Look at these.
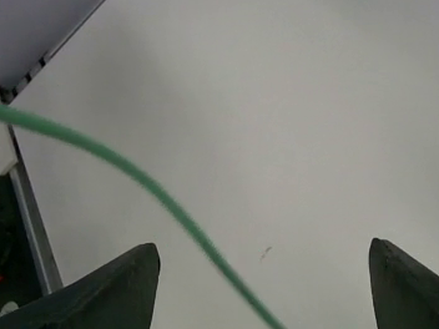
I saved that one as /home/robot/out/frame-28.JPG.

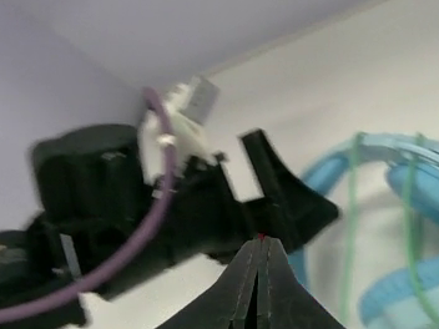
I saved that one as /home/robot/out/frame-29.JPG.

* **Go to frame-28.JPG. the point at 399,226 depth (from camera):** 31 cm
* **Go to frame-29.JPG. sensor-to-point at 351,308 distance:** 43 cm
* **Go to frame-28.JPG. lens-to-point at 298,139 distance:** 38 cm
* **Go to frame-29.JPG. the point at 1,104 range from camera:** 85 cm
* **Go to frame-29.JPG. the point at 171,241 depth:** 36 cm
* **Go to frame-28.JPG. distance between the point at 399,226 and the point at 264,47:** 21 cm
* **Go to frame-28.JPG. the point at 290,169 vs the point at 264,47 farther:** the point at 264,47
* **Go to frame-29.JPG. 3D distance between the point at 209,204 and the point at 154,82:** 63 cm
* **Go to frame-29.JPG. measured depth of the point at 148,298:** 65 cm
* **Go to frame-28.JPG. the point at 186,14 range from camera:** 54 cm
